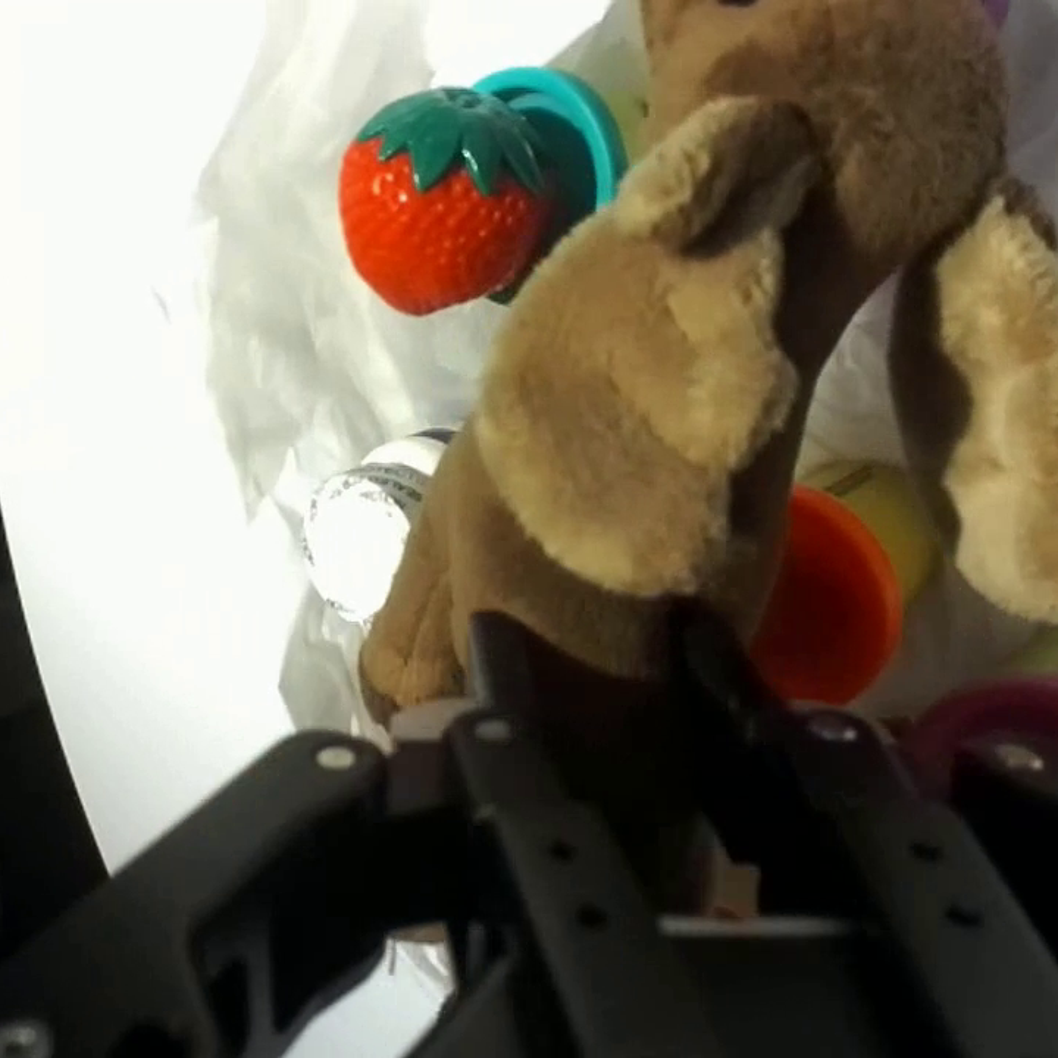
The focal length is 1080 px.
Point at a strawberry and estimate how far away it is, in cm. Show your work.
Pixel: (432, 213)
Edge pixels: (413, 94), (472, 300)
Size in pixels = sqrt((472 - 413)^2 + (300 - 94)^2) = 214 px
True size: about 4.2 cm
Depth = focal length * true size / size in pixels = 1080 * 4.2 / 214 = 21.2 cm
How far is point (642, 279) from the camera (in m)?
0.132
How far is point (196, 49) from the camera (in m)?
0.380
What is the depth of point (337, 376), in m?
0.294
